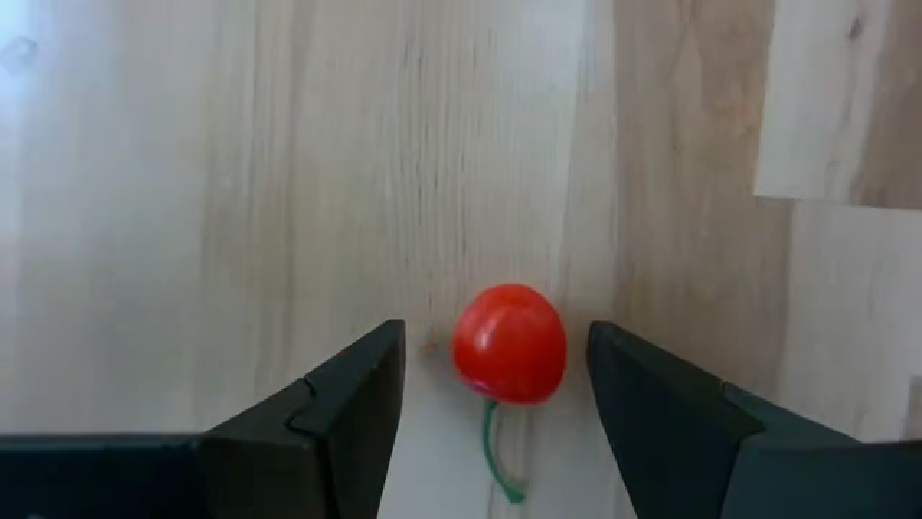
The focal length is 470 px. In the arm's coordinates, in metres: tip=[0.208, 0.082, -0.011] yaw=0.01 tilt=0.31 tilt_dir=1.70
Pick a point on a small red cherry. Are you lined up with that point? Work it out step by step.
Small red cherry: pixel (507, 343)
Spot straight below the gripper: (507, 345)
Offset right in the picture ≈ 0.000 m
Offset up in the picture ≈ 0.004 m
Picture right, in the arm's axes = (cos(yaw), sin(yaw)) = (cos(0.01), sin(0.01)) = (1.000, 0.010)
Picture up, in the arm's axes = (-sin(yaw), cos(yaw)) = (-0.010, 1.000)
Move = offset right × picture right + offset up × picture up = 0.000 × (1.000, 0.010) + 0.004 × (-0.010, 1.000) = (0.000, 0.004) m
Goal = tip + move = (0.208, 0.082) + (0.000, 0.004) = (0.208, 0.086) m
Distance to move = √(0.000² + 0.004²) = 0.004 m
Lined up (within 0.02 m)? 0.004 < 0.02, so yes
